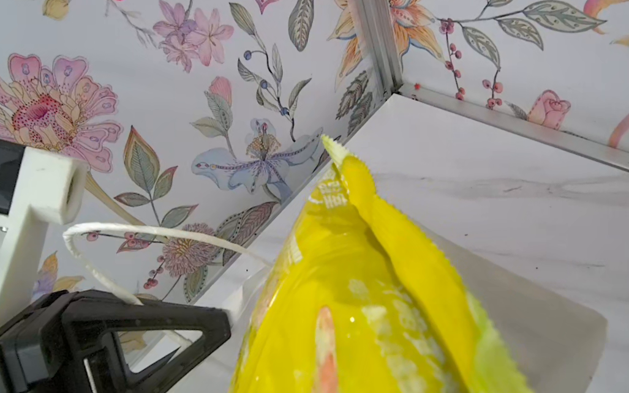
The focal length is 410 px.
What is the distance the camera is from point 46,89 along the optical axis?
448 millimetres

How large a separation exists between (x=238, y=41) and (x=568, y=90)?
437 millimetres

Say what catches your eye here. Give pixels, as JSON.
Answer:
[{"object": "yellow snack packet", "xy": [366, 346]}]

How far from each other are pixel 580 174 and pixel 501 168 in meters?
0.09

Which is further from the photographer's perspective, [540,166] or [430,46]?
[430,46]

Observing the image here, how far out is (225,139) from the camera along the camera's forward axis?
61.4 cm

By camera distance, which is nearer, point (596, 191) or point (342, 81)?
point (596, 191)

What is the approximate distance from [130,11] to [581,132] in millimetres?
584

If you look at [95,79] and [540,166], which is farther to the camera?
[540,166]

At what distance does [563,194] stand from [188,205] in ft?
1.66

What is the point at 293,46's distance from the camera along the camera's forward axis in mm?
633

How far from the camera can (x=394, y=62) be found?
740mm

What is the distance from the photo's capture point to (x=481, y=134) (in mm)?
610

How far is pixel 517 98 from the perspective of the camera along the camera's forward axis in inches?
24.04

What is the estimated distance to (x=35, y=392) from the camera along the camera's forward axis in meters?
0.17

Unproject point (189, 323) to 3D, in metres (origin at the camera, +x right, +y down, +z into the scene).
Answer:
(-0.067, 0.064, 0.215)

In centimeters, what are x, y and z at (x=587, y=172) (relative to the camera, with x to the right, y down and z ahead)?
(33.8, -2.5, 51.2)

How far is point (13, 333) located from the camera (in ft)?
0.57
